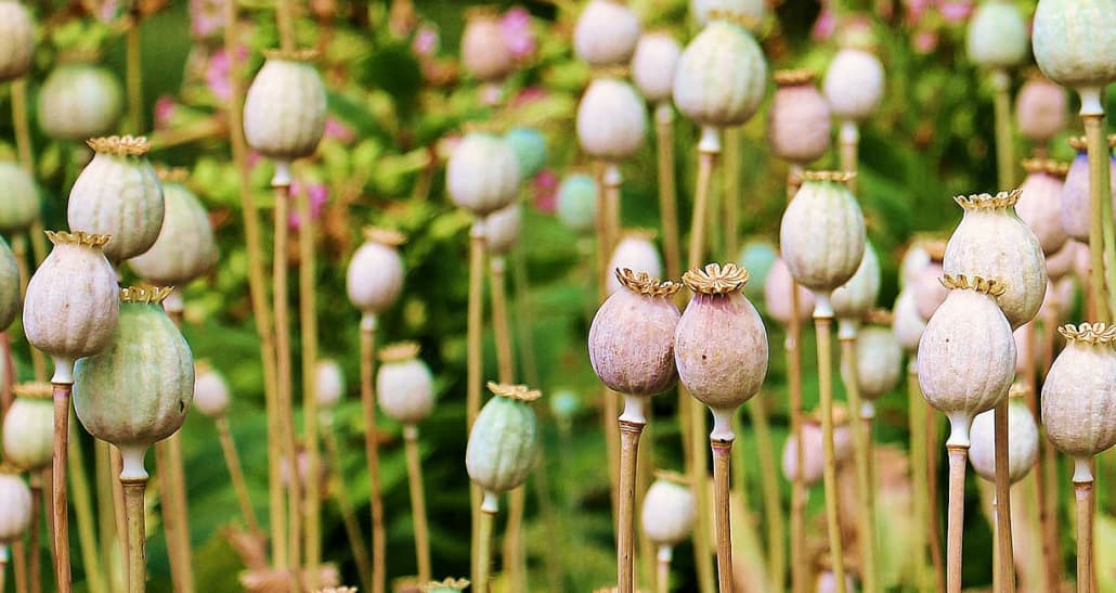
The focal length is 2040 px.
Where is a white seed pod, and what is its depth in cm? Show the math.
Position in the image: (965, 353)
Edge pixels: (957, 445), (976, 276)
Span in pixels = √((976 - 957)² + (445 - 276)²) = 170 px
Real span ≈ 5.3 cm
Distance = focal length · real span / span in pixels = 2040 · 5.3 / 170 = 63.6 cm
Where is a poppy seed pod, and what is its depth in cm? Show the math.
Position in the image: (137, 379)
Edge pixels: (120, 478), (154, 288)
Span in pixels = √((154 - 120)² + (478 - 288)²) = 193 px
Real span ≈ 6.2 cm
Distance = focal length · real span / span in pixels = 2040 · 6.2 / 193 = 65.5 cm
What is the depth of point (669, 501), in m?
0.860
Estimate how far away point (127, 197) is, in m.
0.711
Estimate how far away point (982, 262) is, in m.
0.664
